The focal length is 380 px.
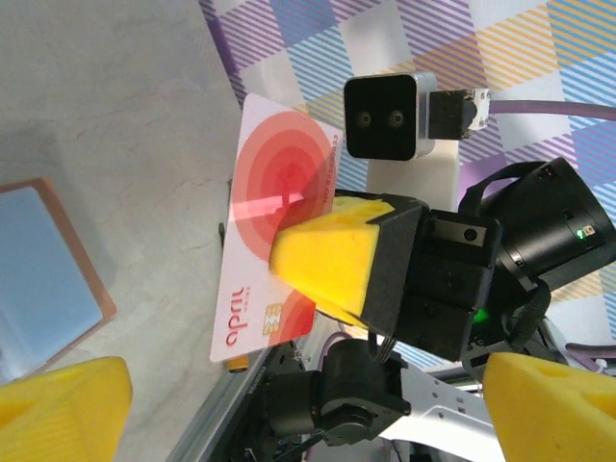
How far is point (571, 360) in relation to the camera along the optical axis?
304 mm

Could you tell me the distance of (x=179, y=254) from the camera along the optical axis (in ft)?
1.173

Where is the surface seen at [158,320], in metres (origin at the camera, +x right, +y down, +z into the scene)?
(-0.120, 0.074, 0.313)

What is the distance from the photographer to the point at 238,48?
620 mm

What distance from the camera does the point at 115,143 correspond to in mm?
318

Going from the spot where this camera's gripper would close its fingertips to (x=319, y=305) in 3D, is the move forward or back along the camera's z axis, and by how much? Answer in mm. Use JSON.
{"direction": "forward", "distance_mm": 64}

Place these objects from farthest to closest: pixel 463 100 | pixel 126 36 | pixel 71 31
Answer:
pixel 126 36, pixel 71 31, pixel 463 100

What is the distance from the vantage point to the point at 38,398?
0.069 metres

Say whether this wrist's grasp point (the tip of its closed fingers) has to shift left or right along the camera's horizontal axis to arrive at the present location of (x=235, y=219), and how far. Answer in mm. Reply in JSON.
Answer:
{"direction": "left", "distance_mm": 22}

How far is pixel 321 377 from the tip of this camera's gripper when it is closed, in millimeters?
303

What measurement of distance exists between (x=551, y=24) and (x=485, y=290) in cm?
51.0

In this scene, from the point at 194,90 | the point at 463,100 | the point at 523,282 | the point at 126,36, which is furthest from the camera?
the point at 194,90

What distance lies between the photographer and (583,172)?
0.544 meters

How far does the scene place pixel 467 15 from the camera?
52.0 centimetres

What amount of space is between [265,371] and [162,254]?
0.599ft

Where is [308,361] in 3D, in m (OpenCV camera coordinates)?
(0.009, 0.186, 0.545)

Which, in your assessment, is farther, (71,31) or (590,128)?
(590,128)

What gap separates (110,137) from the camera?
0.314m

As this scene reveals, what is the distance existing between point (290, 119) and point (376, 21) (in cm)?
51.9

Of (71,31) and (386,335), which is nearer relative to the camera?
(386,335)

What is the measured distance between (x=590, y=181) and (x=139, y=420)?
25.18 inches

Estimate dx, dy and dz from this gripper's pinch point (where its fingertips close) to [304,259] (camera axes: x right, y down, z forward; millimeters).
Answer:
(0, -26, 41)

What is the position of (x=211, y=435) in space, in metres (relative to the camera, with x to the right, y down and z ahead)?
(-0.079, 0.177, 0.326)

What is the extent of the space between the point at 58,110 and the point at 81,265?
0.386ft

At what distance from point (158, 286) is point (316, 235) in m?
0.233

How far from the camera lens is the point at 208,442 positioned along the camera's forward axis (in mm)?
322

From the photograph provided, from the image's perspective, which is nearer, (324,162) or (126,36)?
(324,162)
